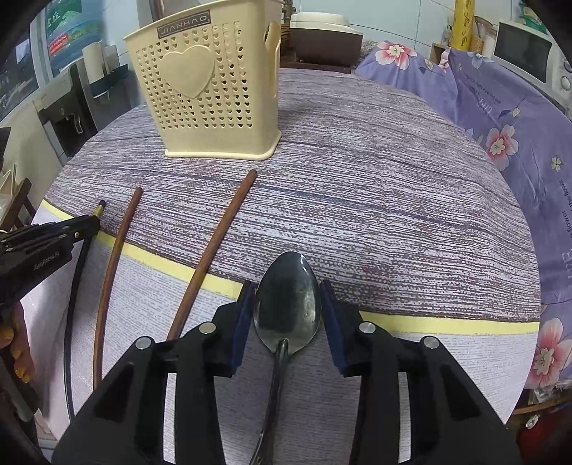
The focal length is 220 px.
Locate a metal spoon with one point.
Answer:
(288, 304)

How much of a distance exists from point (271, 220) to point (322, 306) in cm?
7.6

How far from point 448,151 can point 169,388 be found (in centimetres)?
37.8

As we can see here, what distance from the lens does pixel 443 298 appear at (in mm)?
116

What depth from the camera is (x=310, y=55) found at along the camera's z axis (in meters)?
0.52

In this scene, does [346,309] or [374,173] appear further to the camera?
[374,173]

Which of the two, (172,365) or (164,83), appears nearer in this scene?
(172,365)

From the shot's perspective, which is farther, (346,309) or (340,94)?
(340,94)

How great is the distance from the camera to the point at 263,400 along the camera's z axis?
0.296 ft

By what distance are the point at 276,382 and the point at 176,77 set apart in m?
0.23

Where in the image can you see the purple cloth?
(501, 118)

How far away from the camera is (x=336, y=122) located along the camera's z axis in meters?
0.25

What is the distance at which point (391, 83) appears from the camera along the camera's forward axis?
0.51 metres

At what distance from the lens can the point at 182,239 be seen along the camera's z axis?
15.2 centimetres

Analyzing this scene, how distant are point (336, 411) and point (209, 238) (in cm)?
13.9

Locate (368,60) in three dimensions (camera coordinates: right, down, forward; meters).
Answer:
(0.261, -0.545, 0.512)

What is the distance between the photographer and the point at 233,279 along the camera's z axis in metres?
0.13

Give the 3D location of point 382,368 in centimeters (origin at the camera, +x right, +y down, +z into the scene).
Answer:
(3.0, 4.3, 5.4)

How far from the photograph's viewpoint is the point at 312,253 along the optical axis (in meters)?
0.14
